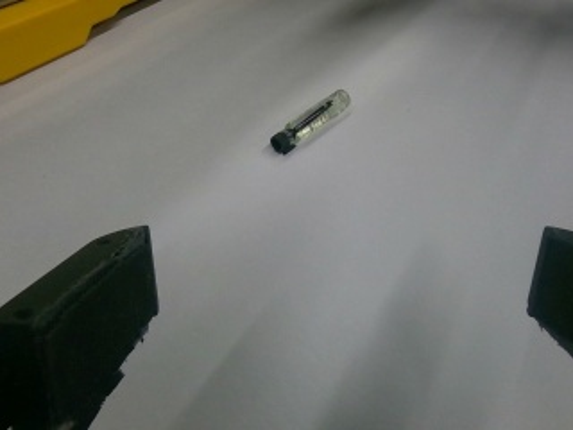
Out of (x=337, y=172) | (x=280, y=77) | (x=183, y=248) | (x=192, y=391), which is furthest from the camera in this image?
(x=280, y=77)

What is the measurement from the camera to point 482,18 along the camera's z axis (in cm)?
28.2

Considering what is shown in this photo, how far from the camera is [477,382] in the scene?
0.421 feet

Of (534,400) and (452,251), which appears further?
(452,251)

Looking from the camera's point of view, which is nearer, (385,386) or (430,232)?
(385,386)

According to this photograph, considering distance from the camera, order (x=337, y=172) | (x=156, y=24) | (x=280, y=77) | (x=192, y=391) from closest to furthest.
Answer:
(x=192, y=391), (x=337, y=172), (x=280, y=77), (x=156, y=24)

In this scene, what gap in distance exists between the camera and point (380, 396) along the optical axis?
12.4 centimetres

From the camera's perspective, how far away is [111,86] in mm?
205

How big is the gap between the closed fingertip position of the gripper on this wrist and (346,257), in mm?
43

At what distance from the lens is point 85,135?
18.4 centimetres

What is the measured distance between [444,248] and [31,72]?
0.22 m

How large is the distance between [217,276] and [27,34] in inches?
6.23

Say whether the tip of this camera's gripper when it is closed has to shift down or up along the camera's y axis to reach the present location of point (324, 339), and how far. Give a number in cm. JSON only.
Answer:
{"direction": "down", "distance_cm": 3.6}

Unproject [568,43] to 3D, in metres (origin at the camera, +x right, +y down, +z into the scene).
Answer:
(0.206, -0.125, 0.270)

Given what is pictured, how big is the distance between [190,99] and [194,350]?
5.09 inches

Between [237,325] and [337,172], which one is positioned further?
[337,172]

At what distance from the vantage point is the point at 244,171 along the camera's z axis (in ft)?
0.58

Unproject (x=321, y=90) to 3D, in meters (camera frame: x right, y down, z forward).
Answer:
(0.020, -0.069, 0.216)

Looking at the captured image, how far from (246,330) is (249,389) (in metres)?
0.02

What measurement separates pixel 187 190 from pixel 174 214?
13 mm

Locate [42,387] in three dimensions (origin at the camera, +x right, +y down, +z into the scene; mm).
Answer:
(-36, 25, 58)

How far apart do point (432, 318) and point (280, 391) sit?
0.06m

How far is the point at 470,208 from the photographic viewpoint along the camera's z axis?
0.17 metres

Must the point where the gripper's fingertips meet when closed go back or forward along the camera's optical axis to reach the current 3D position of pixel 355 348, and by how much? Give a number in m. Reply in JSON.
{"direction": "forward", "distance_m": 0.020}

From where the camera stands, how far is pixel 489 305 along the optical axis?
145mm

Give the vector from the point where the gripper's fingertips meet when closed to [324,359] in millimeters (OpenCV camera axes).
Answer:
(-3, 41, 18)

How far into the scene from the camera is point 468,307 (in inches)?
5.68
